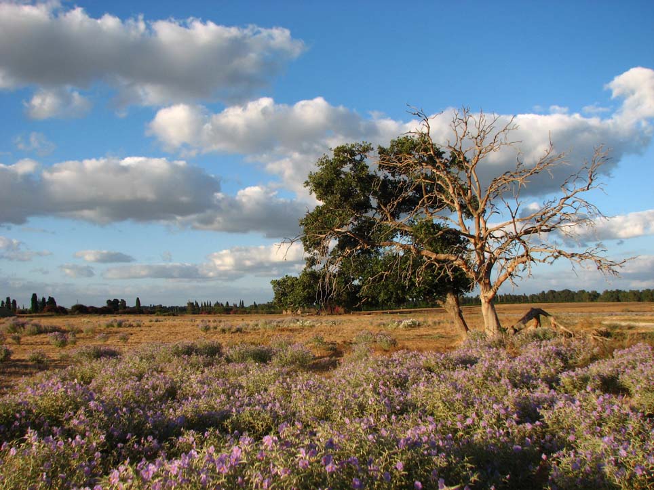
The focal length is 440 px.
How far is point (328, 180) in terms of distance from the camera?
17.7 meters

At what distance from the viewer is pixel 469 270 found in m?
12.8

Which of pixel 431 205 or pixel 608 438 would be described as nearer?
pixel 608 438

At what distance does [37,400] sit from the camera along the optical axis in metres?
5.76

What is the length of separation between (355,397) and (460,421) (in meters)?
1.63

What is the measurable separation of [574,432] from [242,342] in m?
15.0

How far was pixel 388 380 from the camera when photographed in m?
7.20

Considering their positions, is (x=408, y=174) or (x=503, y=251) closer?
(x=503, y=251)

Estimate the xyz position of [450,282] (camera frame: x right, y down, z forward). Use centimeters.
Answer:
(486, 150, 1722)

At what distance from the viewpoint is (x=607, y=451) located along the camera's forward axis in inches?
148

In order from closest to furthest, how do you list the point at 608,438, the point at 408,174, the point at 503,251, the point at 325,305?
the point at 608,438 < the point at 503,251 < the point at 408,174 < the point at 325,305

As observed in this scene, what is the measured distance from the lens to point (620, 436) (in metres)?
4.19

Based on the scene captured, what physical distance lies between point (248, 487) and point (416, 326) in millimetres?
25856

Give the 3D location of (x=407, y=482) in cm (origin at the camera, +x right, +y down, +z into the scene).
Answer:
(57, 168, 309)

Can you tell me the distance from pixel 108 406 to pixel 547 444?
5.13 metres

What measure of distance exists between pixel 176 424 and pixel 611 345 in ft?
32.6

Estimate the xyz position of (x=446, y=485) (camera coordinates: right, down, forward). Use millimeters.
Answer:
(841, 1691, 3064)

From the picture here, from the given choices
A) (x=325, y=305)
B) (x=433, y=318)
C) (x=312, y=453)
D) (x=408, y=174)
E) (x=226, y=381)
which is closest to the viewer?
(x=312, y=453)

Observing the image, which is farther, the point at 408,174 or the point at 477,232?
the point at 408,174

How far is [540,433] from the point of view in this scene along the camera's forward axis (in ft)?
15.5

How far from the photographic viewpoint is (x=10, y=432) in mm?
5125

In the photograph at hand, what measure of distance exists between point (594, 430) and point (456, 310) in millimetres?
13164

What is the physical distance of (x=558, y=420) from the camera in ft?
16.1
